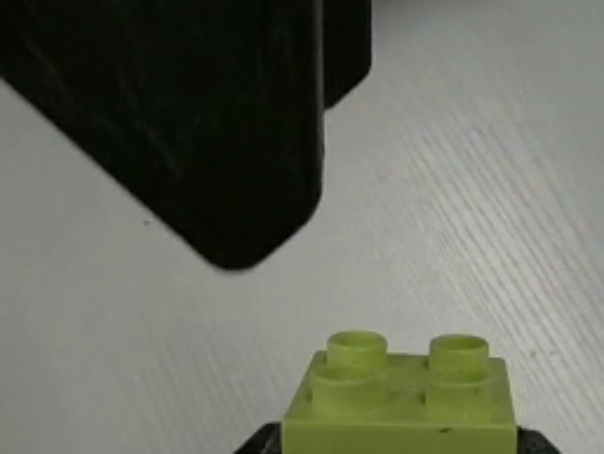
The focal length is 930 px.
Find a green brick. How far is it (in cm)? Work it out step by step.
Location: (398, 443)
Endpoints: (282, 437), (515, 447)
Size in pixels = sqrt((515 - 282)^2 + (447 - 437)^2) = 233 px
Actual size ≈ 3.1 cm
Depth = focal length * actual size / size in pixels = 930 * 3.1 / 233 = 12.4 cm
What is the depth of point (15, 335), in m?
0.375
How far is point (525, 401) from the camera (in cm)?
36.9
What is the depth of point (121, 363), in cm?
37.2
